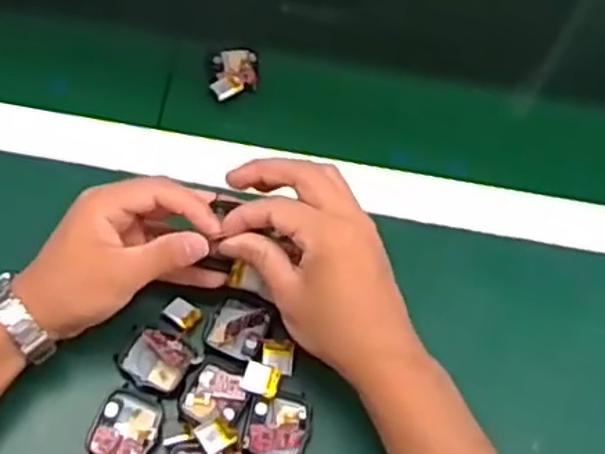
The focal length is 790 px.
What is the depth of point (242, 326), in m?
0.500
